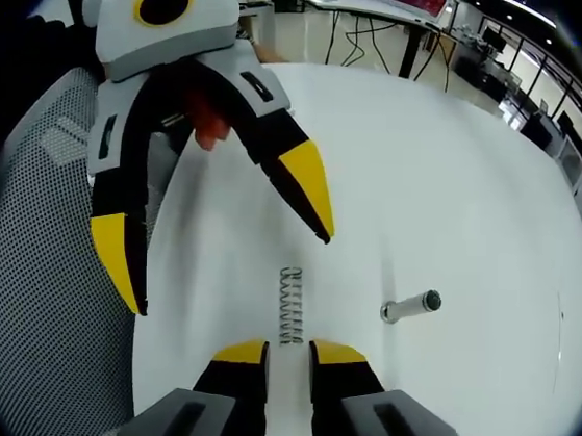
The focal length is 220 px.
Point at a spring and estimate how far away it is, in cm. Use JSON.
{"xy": [289, 275], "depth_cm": 16.0}
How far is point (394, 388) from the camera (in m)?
0.121
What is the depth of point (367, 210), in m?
0.180
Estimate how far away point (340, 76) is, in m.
0.288
